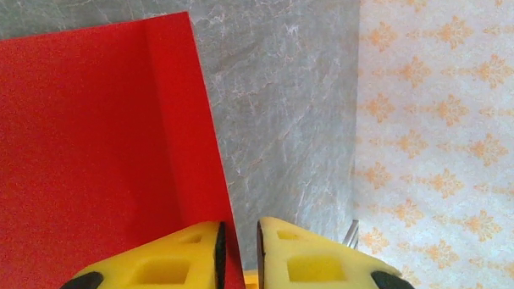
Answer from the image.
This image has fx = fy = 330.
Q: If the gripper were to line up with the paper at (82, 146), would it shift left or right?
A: left
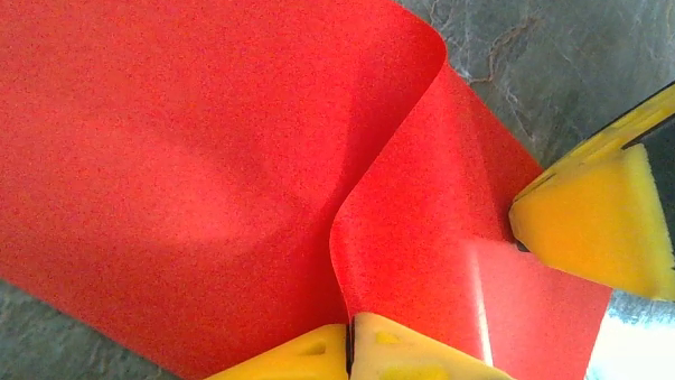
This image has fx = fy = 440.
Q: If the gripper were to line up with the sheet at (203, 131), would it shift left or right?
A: left
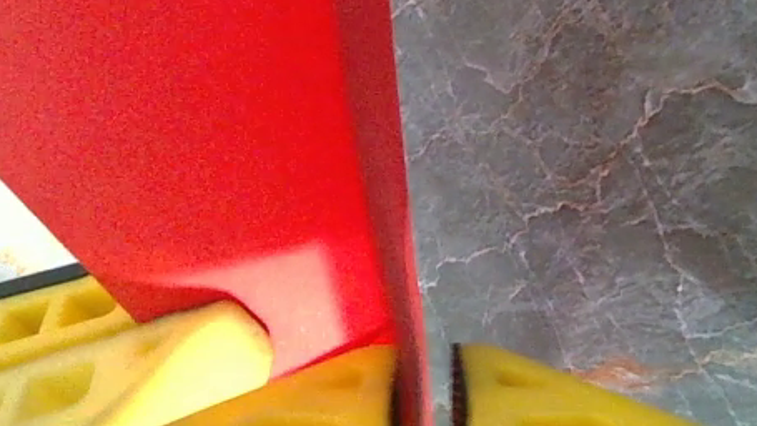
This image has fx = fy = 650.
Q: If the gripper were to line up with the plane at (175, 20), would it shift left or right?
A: left
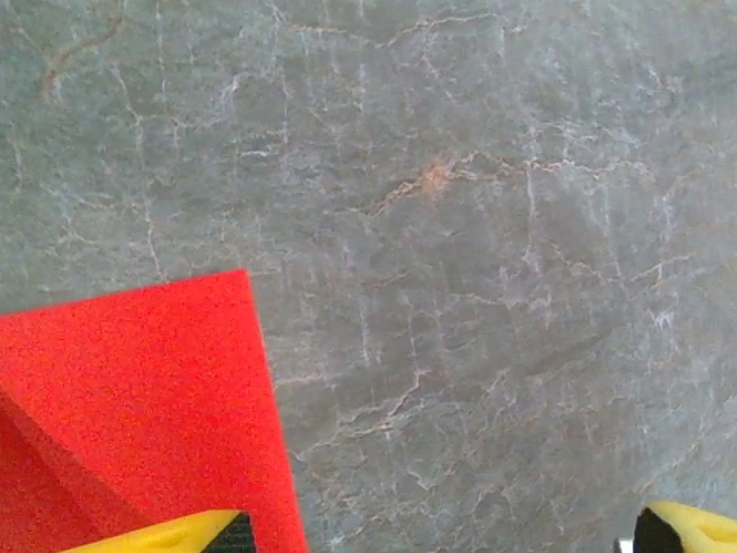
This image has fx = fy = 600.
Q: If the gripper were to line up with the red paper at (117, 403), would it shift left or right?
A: left
